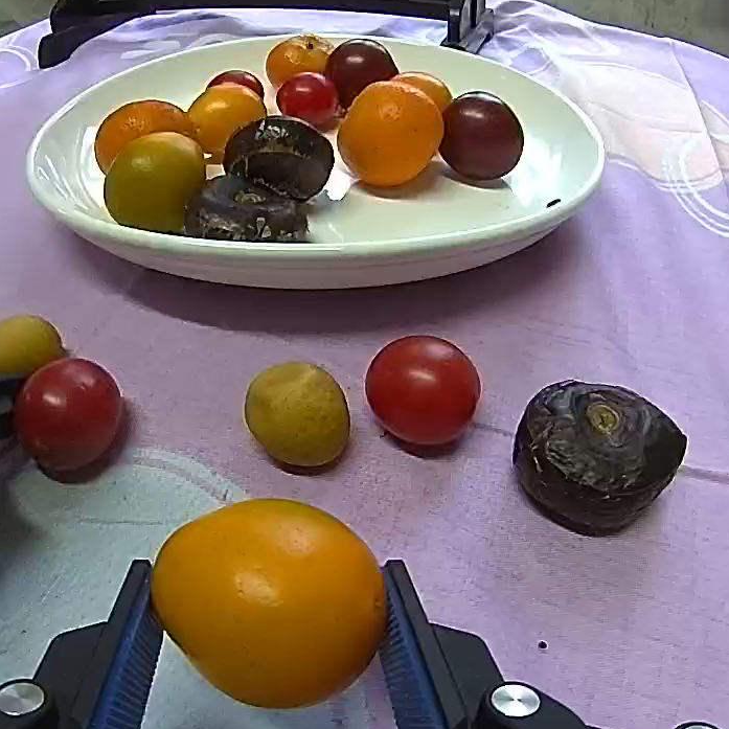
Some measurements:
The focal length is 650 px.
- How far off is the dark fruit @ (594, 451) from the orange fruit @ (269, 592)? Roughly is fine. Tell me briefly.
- Around 10cm, point to point.
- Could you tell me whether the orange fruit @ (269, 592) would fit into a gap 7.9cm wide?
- yes
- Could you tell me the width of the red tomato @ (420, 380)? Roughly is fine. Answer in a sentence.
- It's about 3cm across.
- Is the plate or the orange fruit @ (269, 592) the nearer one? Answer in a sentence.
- The orange fruit is closer to the camera.
